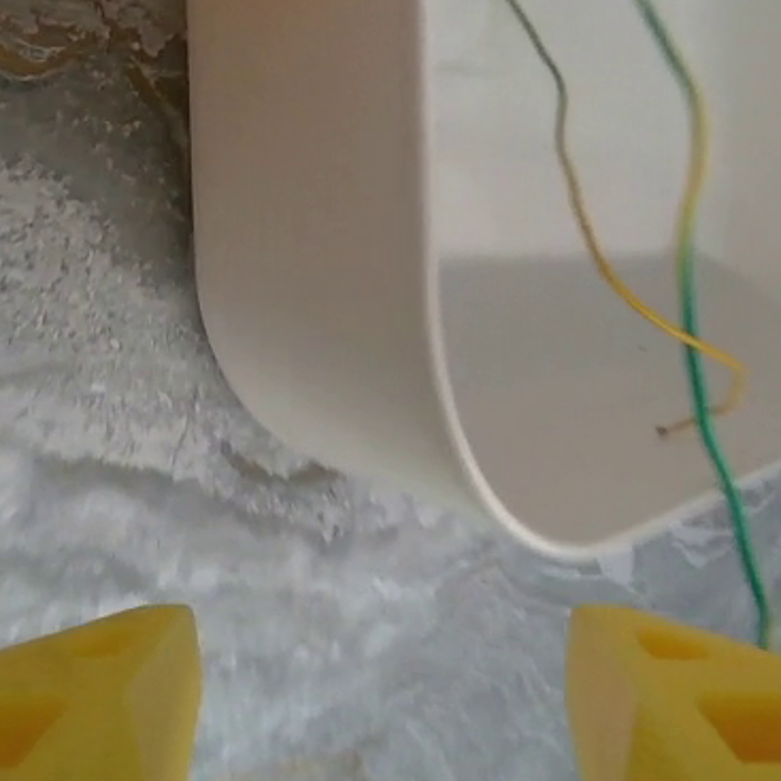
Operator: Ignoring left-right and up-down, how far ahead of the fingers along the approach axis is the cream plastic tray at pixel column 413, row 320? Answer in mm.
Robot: Something like 38 mm.
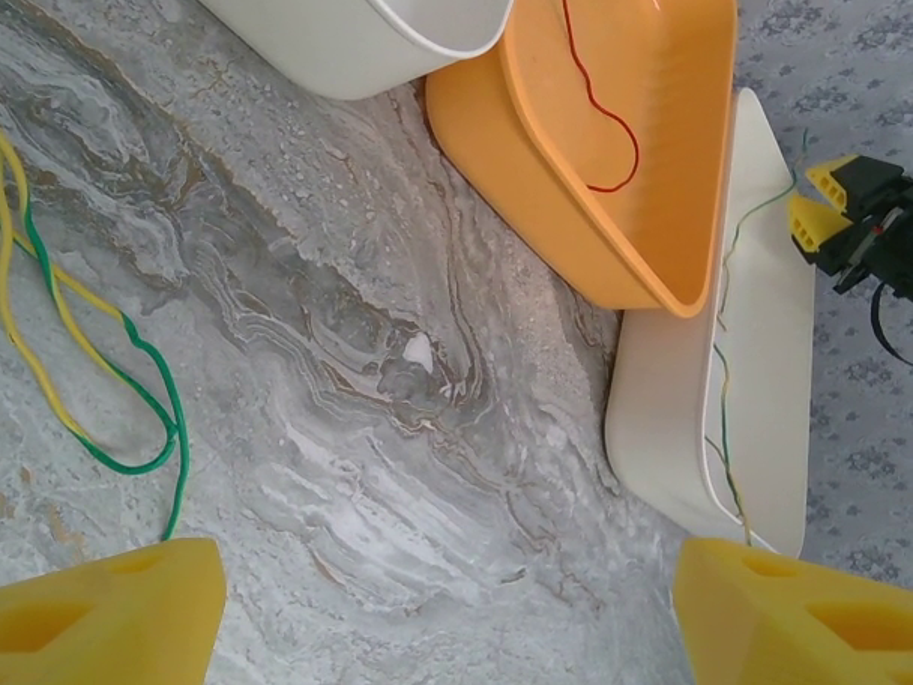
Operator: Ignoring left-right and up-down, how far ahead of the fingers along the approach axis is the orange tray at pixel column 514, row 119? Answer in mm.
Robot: Something like 222 mm.
